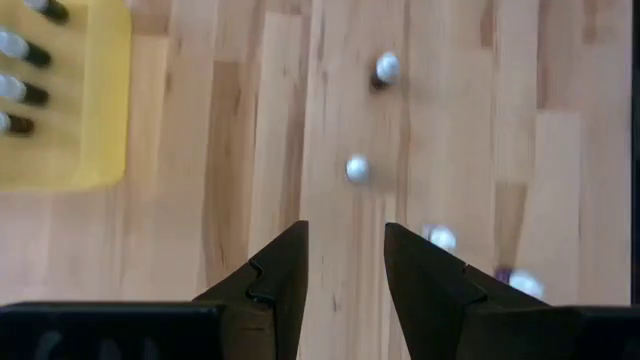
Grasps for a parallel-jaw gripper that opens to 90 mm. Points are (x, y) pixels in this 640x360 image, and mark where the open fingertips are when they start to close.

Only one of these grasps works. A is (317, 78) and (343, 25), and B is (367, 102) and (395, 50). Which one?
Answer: B

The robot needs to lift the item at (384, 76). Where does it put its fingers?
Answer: [[361, 54], [404, 97]]

